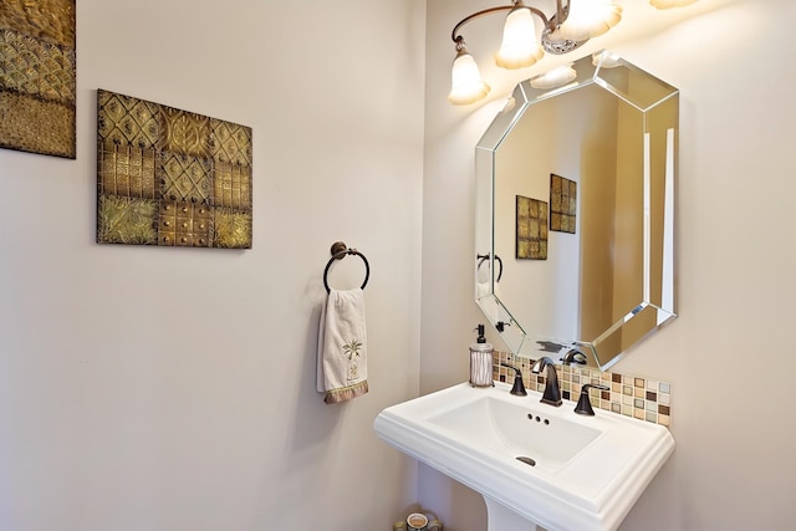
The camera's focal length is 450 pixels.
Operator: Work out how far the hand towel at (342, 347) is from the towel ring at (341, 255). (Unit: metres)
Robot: 0.28 m.
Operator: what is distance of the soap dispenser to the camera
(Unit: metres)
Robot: 1.43 m.
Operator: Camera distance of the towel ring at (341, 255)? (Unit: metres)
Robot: 1.40 m.
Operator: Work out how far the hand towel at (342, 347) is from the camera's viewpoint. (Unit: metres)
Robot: 1.36 m.
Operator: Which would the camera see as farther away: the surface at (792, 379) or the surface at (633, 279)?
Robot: The surface at (633, 279).
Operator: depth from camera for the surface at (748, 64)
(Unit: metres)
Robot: 1.02 m.
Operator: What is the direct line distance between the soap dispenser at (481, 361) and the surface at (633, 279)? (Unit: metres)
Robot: 0.51 m.
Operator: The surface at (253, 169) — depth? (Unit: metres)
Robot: 1.24 m.
